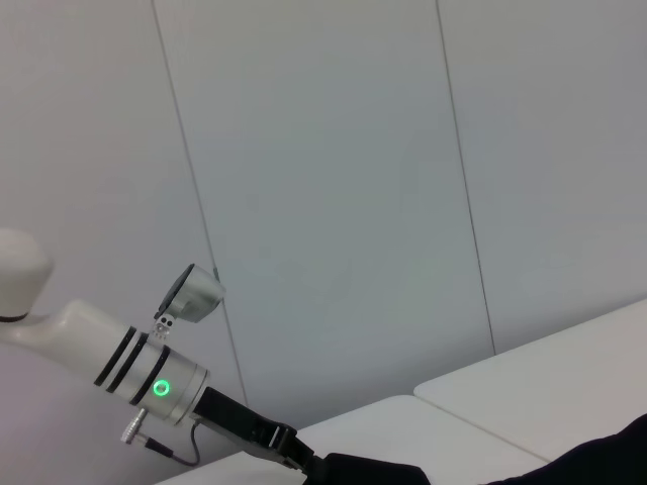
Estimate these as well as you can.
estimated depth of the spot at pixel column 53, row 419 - 734 millimeters
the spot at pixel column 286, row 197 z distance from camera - 821 millimeters
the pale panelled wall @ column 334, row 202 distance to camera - 845 millimeters
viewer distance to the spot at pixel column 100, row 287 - 750 millimeters
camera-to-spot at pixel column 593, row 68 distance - 958 millimeters
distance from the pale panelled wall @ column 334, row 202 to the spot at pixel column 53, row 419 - 442 millimeters
